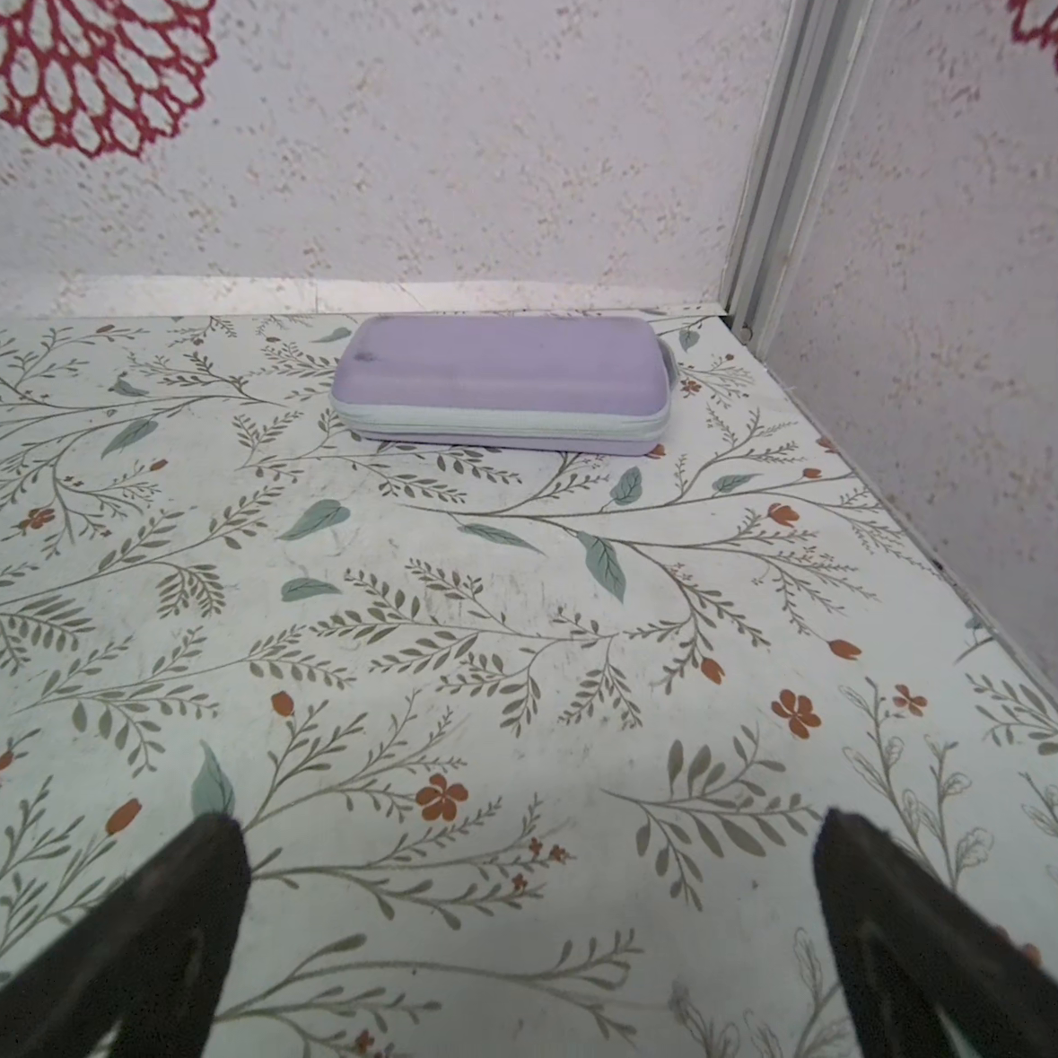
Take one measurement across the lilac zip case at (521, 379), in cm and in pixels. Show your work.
Real size ≈ 17.8 cm
Edge pixels: (336, 369), (674, 389)
Size in pixels = √((674 − 336)² + (389 − 369)²) = 339 px
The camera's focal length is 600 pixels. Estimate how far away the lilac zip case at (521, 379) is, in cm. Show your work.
Depth = focal length × real size / size in pixels = 600 × 17.8 / 339 = 31.5 cm
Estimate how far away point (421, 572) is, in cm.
25.9
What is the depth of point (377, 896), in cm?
17.1
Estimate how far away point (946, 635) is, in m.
0.248
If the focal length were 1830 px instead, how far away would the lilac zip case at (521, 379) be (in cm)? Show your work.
Depth = focal length × real size / size in pixels = 1830 × 17.8 / 339 = 96.1 cm
